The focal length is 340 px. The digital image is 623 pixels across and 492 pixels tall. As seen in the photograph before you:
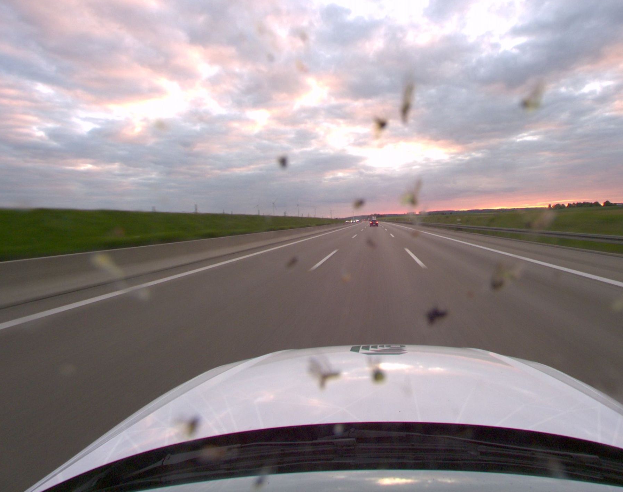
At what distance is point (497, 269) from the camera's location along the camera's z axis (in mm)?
8937

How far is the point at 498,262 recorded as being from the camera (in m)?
10.1

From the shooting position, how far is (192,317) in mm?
5945

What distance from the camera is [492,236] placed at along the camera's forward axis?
2246 centimetres

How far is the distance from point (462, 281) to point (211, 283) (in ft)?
19.8

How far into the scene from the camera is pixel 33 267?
8135 mm

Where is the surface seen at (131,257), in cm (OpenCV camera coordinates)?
(-495, 26, 1079)

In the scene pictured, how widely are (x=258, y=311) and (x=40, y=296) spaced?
491cm

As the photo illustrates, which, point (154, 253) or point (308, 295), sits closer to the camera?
point (308, 295)

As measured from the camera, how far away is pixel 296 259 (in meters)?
13.6

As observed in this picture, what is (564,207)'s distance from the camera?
1979 cm

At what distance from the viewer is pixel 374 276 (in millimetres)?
8779

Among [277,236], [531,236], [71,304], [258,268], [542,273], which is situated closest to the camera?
[71,304]

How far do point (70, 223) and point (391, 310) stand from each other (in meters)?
42.8

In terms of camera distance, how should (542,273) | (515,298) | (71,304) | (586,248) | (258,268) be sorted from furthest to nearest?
(586,248) > (258,268) > (542,273) > (71,304) > (515,298)

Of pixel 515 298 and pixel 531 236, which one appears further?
pixel 531 236

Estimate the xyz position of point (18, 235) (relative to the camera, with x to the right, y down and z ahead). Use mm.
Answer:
(-23840, -1120, 33369)

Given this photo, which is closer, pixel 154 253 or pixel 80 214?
pixel 154 253

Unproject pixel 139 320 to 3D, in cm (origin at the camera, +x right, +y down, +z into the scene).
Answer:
(-260, 112, 599)

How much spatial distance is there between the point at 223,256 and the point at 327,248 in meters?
5.19

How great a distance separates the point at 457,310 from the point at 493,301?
3.16 feet

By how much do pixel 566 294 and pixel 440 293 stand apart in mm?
2379

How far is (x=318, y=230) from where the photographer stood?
40414mm
